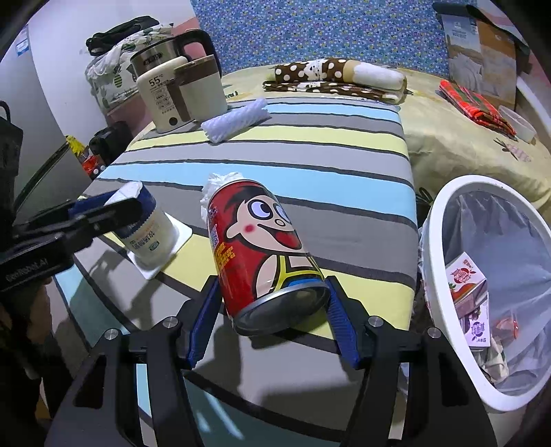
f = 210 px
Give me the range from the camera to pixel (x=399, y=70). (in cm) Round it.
roughly 79 cm
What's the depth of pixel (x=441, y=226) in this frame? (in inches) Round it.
roughly 5 in
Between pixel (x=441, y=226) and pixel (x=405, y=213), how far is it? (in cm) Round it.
roughly 3 cm
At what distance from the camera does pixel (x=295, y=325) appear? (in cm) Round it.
roughly 11 cm
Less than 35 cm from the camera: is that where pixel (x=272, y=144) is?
yes
